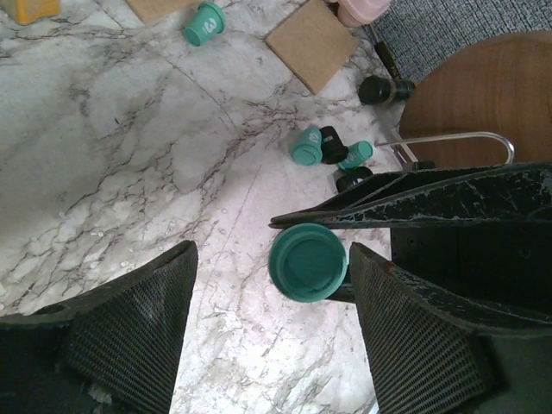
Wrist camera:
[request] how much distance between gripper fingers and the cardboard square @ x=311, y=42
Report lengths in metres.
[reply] Roughly 0.419 metres.
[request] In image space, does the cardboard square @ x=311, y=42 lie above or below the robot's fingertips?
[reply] Above.
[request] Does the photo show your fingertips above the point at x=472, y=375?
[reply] Yes.
